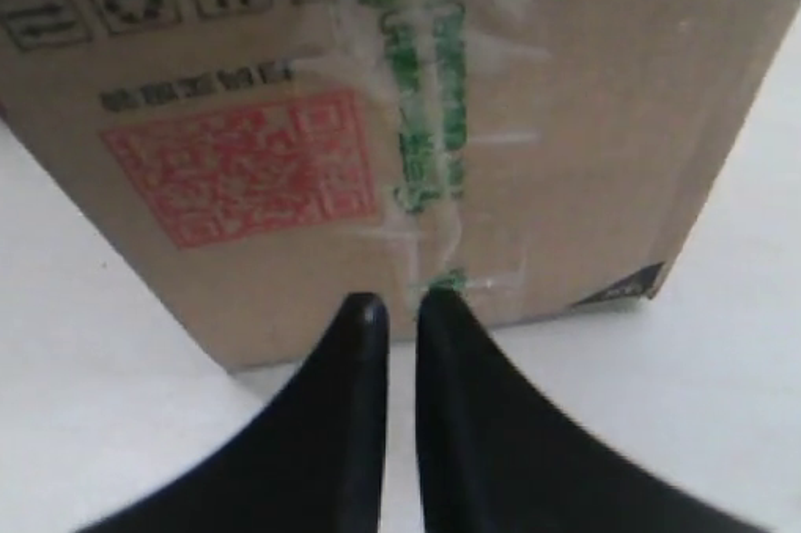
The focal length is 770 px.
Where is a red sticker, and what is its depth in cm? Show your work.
Location: (244, 165)
Opposite edges: (136, 191), (367, 149)
Size in pixels = √((367 - 136)² + (191 - 149)²) = 235 px
Physical size ≈ 4.3 cm
Depth = focal length · physical size / size in pixels = 770 · 4.3 / 235 = 14.1 cm
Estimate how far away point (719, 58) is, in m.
0.137
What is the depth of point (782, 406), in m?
0.221
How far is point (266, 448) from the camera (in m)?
0.071
